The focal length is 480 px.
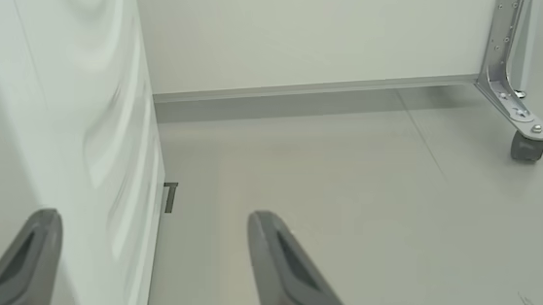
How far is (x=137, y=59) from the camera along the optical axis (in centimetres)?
57.5

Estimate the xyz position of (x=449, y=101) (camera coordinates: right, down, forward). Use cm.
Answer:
(30.7, -9.0, 98.1)

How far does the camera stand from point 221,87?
2.886 ft

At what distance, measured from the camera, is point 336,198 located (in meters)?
0.75

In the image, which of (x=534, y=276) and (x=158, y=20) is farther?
(x=158, y=20)

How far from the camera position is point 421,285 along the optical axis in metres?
0.62

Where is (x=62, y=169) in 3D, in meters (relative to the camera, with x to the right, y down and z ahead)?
(-0.135, 0.011, 0.294)

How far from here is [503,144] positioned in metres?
0.87

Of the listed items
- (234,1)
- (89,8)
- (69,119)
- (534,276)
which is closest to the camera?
(69,119)

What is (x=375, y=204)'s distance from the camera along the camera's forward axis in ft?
2.44

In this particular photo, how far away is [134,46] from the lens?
1.824ft

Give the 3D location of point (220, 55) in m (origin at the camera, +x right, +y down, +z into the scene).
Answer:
(-0.089, -0.167, 0.842)

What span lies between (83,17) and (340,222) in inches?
18.55

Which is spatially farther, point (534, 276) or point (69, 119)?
point (534, 276)

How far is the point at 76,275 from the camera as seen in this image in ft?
1.02

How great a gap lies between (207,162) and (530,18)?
544 mm

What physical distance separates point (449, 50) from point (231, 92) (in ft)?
1.16

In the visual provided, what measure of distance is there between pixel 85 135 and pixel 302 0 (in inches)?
21.19

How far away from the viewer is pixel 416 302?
0.60 m

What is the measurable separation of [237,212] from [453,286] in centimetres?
28.1

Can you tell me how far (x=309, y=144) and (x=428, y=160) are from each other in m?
0.18

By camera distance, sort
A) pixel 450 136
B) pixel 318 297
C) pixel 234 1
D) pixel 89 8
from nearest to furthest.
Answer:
pixel 318 297 → pixel 89 8 → pixel 234 1 → pixel 450 136

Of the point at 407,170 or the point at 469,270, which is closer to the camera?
the point at 469,270
